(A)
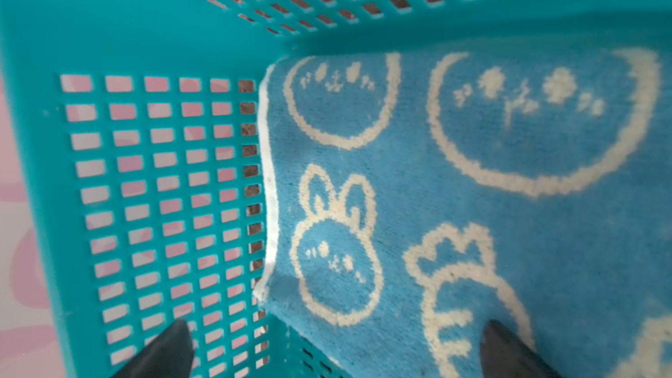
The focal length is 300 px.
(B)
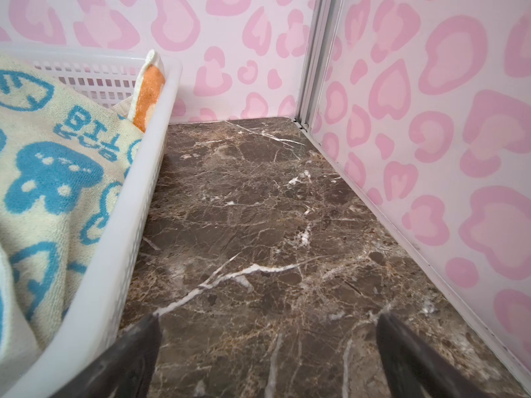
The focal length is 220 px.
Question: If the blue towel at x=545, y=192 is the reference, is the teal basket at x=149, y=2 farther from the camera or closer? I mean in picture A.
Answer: farther

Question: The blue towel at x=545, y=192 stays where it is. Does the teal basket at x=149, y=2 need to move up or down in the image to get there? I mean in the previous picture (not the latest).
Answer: down

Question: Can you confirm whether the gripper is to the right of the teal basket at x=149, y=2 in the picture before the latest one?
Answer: yes

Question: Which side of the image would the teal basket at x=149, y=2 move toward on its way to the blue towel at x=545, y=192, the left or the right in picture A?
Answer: right

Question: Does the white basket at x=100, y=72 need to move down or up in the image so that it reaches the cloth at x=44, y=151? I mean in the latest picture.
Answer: down

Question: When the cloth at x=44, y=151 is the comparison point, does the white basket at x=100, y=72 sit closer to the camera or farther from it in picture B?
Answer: farther

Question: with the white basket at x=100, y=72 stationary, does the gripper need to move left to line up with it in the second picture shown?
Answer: yes

